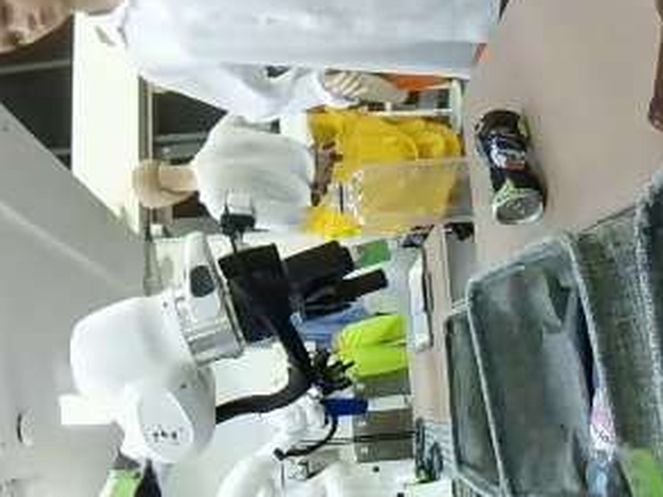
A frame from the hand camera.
* **further back: point (255, 73) or point (82, 239):** point (82, 239)
* **camera-to-point (216, 273) distance:** 80cm
* **estimated depth of point (487, 105):** 111cm
* **point (661, 137) depth estimate:** 56cm
* **point (471, 386) depth (from camera):** 107cm
